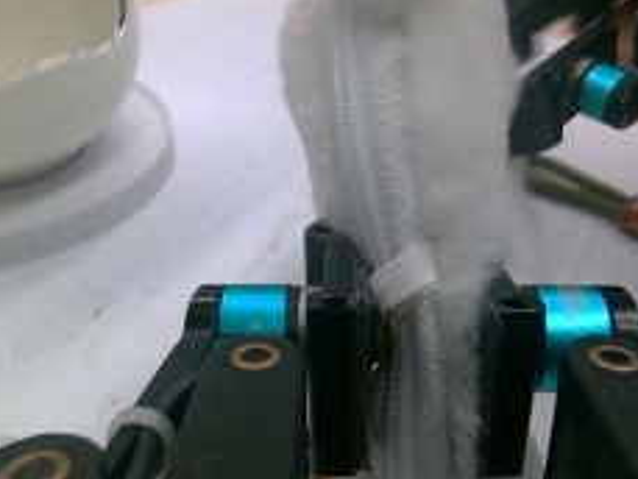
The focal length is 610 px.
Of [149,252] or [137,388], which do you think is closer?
[137,388]

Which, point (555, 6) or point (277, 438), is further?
point (555, 6)

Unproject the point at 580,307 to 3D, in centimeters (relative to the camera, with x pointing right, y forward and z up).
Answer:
(3.8, 8.6, -1.0)

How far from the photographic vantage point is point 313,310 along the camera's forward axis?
0.084 metres

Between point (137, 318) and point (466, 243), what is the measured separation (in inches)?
6.30

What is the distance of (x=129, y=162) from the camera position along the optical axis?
0.284 metres

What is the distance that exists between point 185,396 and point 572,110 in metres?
0.142

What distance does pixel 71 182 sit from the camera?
268 millimetres

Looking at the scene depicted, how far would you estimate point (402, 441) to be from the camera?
0.093 m

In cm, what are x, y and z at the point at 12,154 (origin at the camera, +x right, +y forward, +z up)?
(-11.7, 23.8, 3.2)

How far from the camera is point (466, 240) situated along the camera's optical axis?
3.70 inches

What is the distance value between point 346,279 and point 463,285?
18 mm

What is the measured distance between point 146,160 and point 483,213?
0.222 meters

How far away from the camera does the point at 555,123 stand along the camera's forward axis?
17.4cm

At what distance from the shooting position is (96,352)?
0.691 ft

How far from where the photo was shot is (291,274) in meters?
0.248

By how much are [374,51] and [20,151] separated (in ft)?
0.614

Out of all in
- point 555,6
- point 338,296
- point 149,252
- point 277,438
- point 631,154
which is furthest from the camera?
point 631,154

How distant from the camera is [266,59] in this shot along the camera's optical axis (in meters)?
0.424

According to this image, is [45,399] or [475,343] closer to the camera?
[475,343]

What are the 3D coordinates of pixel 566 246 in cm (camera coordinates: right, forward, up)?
(11.5, 27.6, -0.3)

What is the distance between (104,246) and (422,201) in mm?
192

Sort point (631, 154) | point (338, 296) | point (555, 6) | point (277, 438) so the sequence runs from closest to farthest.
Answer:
point (277, 438) < point (338, 296) < point (555, 6) < point (631, 154)
